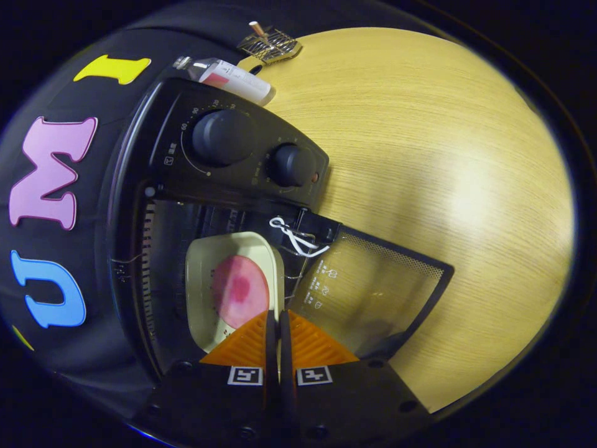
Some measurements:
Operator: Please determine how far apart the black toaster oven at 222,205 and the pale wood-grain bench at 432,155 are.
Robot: 19.7 centimeters.
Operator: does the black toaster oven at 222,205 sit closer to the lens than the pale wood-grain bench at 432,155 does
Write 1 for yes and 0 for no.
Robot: 1
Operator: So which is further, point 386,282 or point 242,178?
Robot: Point 386,282.
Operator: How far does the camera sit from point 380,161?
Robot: 19.3 centimeters.
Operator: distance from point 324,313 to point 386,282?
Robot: 8.8 centimeters.
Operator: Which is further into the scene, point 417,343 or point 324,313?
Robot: Point 324,313.
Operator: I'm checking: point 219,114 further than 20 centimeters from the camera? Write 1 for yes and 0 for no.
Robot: 0
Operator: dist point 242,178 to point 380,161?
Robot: 14.5 centimeters.
